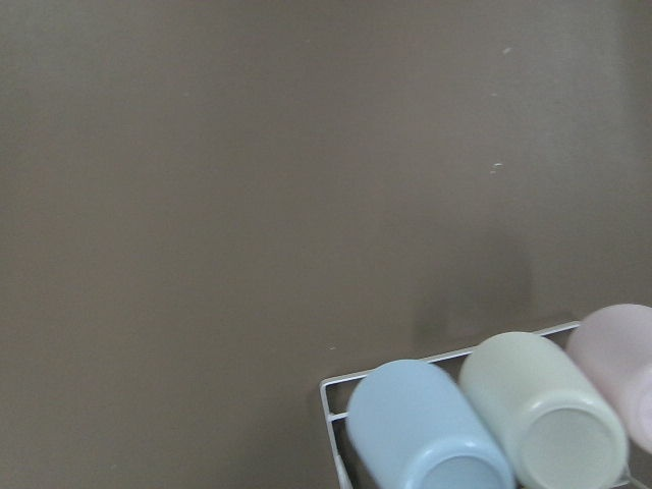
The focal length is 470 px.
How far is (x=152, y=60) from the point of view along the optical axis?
38.3cm

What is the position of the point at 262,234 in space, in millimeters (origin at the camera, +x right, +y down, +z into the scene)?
(-52, -10, 386)

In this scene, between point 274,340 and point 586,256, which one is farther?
point 586,256

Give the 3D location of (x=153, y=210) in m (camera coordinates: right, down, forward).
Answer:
(-0.138, -0.029, 0.378)

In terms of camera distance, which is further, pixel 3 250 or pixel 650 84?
pixel 650 84

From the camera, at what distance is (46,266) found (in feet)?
1.217

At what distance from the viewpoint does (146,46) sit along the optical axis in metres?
0.384

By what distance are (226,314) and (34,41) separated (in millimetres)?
267

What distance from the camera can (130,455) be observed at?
14.77 inches

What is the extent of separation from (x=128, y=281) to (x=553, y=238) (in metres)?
0.357

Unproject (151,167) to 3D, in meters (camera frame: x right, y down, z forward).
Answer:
(-0.140, -0.064, 0.379)

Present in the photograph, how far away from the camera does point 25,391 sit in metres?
0.369

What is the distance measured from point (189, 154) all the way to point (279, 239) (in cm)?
9.9

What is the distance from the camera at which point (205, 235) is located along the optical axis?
1.252ft

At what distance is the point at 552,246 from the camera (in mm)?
410

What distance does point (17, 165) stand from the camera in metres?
0.369

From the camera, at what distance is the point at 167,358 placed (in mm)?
379

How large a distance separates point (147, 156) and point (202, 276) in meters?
0.105

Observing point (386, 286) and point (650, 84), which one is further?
point (650, 84)

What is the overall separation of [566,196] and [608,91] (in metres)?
0.103

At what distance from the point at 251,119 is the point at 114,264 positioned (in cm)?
15.9
